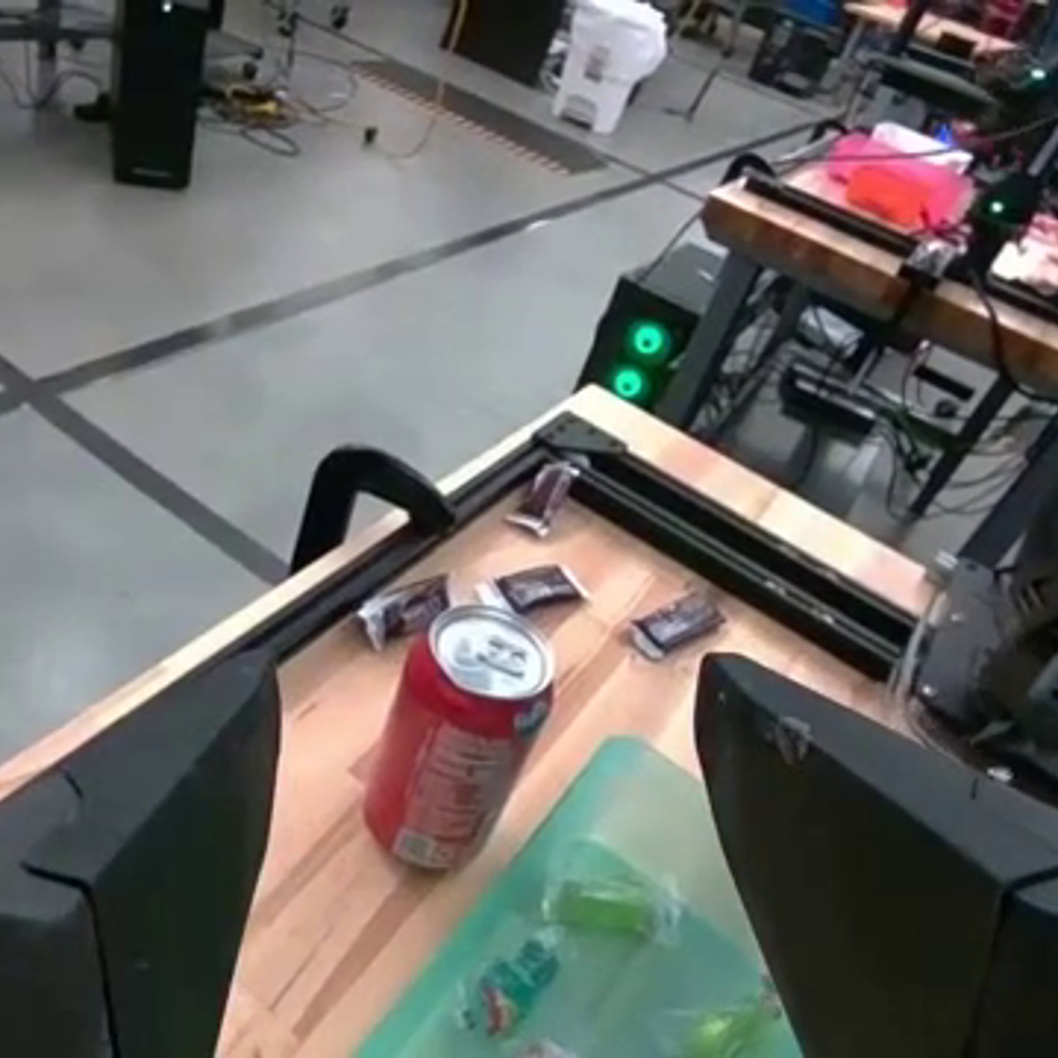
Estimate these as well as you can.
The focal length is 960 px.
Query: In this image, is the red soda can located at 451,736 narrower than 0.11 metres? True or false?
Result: true
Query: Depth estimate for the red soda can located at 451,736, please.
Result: I'd say 0.393 metres.
